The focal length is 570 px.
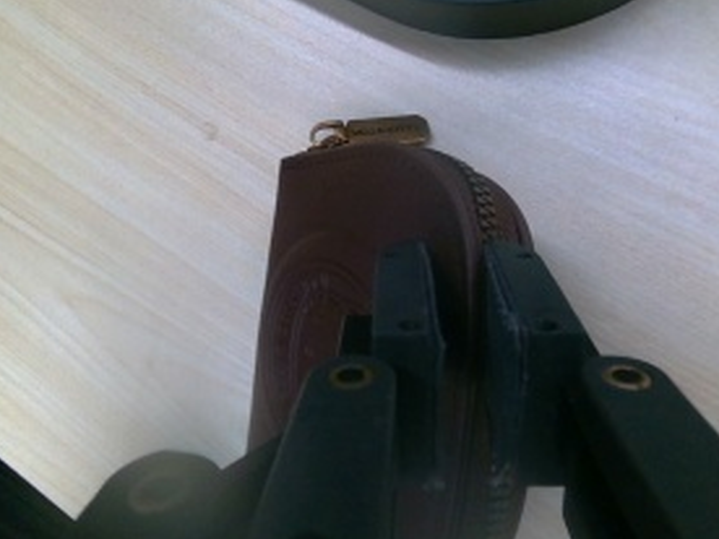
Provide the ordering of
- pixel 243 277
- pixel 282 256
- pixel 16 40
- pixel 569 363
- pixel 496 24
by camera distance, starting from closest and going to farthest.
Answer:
pixel 569 363 < pixel 496 24 < pixel 282 256 < pixel 243 277 < pixel 16 40

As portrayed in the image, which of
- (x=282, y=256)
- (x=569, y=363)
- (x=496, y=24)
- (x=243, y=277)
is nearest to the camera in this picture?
(x=569, y=363)

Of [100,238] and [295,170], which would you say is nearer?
[295,170]

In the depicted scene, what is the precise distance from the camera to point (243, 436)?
193 millimetres

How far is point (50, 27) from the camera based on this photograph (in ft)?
0.671

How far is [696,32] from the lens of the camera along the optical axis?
13.9 centimetres

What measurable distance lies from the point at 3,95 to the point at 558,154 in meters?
0.197

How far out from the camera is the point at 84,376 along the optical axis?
8.36 inches

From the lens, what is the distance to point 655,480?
51 millimetres

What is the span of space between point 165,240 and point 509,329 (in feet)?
0.483

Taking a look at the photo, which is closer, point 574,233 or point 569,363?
point 569,363

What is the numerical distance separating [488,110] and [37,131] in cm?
16.1

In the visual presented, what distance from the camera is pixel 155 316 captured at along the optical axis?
200 mm

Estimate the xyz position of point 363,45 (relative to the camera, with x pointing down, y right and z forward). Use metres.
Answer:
(-0.067, 0.001, 0.168)

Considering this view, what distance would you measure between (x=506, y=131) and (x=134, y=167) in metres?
0.125

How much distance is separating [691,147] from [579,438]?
10.9 centimetres

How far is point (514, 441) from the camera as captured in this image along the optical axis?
7.9 centimetres

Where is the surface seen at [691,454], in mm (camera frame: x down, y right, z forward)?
(19, 33, 55)

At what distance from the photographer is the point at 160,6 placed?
0.622 feet

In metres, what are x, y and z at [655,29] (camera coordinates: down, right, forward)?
(-0.064, 0.078, 0.142)

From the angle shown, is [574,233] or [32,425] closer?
[574,233]

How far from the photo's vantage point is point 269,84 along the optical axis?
0.587 ft

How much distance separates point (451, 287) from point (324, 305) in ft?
0.158
